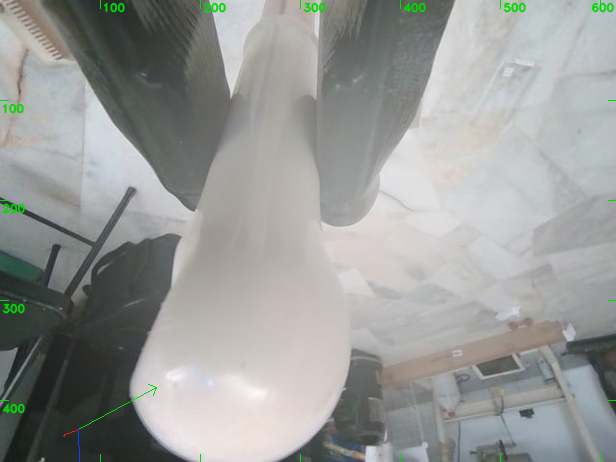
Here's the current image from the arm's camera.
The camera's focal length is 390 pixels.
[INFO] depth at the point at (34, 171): 105 cm
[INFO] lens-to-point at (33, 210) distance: 116 cm
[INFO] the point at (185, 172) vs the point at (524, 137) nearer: The point at (185, 172)
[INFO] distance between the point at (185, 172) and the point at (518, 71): 102 cm
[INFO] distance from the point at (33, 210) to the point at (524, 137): 140 cm
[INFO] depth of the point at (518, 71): 89 cm
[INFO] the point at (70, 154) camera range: 100 cm
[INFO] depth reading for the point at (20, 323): 87 cm
